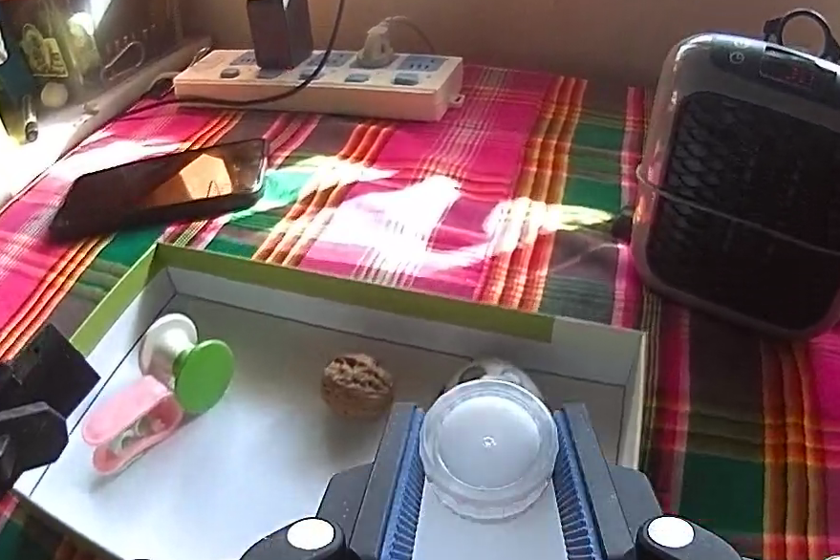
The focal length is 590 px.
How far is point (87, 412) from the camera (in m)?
0.224
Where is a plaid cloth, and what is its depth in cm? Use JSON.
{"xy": [820, 425], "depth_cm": 22.9}
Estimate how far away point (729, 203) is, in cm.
23.5
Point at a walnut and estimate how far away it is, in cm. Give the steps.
Pixel: (354, 383)
Endpoints: (321, 387), (393, 387)
Span in the image = 393 - 321 = 72 px
Physical span ~ 2.8 cm
Distance from the camera = focal length * physical span / span in the image = 590 * 2.8 / 72 = 22.9 cm
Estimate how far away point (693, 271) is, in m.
0.262
